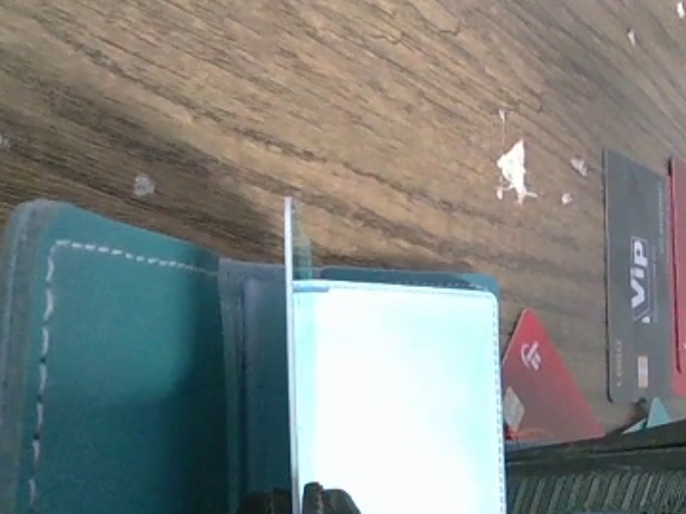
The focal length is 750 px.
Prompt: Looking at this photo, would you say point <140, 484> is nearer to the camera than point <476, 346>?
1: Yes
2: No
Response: 1

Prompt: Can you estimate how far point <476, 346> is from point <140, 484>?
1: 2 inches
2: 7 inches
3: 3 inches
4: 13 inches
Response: 3

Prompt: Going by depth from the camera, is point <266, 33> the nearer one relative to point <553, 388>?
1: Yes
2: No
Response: 1

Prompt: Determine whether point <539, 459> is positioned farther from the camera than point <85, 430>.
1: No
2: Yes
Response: 2

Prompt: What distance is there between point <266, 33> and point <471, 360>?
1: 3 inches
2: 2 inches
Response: 1

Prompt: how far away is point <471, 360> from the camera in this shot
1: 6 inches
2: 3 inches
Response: 1

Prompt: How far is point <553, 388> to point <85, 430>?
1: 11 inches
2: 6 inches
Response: 2

